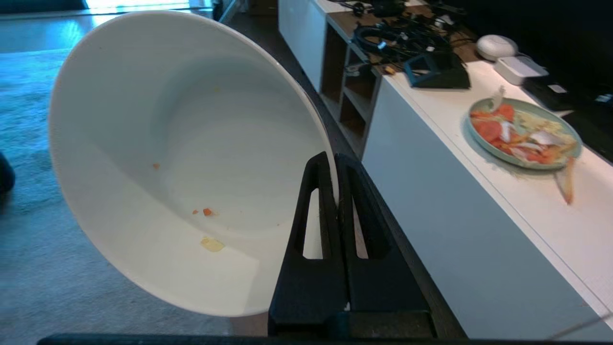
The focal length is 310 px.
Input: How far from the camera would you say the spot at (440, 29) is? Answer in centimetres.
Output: 90.7cm.
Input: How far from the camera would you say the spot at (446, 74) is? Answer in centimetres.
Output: 69.4cm.
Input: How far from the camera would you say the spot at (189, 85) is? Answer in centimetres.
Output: 15.5cm.
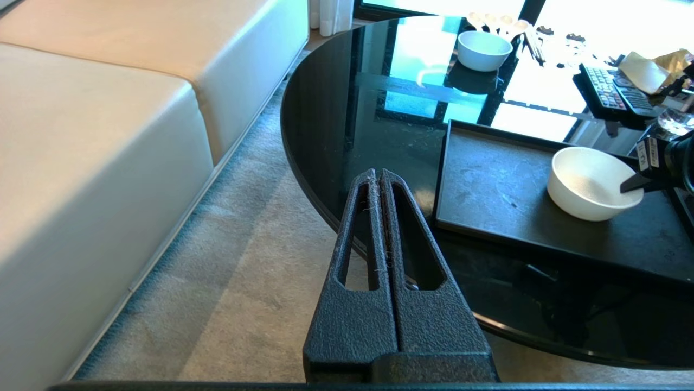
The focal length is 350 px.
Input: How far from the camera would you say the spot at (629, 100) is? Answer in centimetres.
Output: 73.0cm.
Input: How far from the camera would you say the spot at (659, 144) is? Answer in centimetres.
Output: 44.7cm.
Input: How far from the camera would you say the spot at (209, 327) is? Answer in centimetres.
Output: 81.1cm.
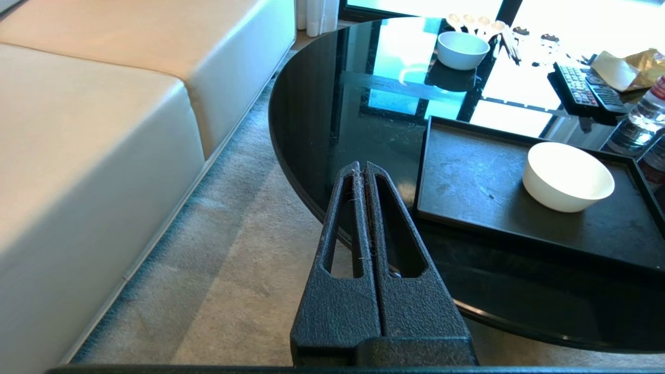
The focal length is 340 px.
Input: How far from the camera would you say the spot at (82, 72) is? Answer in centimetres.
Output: 74.1cm.
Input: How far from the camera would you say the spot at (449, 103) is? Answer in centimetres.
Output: 70.7cm.
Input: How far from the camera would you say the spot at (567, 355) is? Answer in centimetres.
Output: 79.3cm.
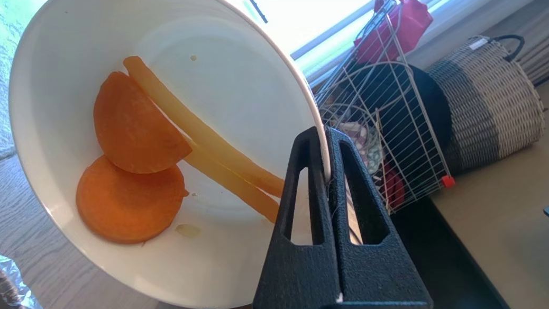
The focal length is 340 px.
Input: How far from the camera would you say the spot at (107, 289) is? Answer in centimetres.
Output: 75.9cm.
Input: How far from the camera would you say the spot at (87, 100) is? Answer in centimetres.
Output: 16.4cm.
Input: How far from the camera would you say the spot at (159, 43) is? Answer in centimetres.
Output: 15.1cm.
